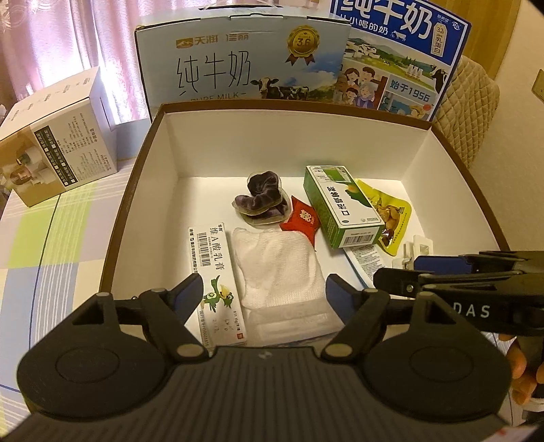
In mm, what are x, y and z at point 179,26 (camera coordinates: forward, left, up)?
(201, 91, 201)

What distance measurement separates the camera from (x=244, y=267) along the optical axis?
0.737 feet

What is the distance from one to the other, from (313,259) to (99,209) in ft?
0.921

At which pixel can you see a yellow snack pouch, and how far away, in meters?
(391, 214), 0.294 meters

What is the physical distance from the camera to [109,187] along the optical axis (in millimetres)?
313

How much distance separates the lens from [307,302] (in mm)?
226

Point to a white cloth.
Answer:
[279, 269]

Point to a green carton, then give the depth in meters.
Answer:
(343, 204), 0.260 meters

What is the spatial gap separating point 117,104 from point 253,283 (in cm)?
130.7

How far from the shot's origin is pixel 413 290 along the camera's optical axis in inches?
5.77

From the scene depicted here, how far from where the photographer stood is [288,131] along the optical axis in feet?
0.921

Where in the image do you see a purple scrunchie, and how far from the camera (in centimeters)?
[262, 197], 26.8 centimeters

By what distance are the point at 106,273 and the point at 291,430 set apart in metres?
0.140

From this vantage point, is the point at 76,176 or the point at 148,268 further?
the point at 76,176

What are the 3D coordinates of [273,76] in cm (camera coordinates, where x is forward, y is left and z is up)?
(29.7, -1.1, 18.3)

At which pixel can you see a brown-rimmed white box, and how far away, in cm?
[129, 190], 17.1 cm

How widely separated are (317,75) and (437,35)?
21.9 cm

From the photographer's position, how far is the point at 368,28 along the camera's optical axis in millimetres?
289

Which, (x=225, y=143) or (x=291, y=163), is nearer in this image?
(x=225, y=143)

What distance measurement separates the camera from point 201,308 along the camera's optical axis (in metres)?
0.208

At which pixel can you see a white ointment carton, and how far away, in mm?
(218, 272), 230 mm

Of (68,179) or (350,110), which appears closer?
(350,110)

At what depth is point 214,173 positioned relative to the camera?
12.88 inches
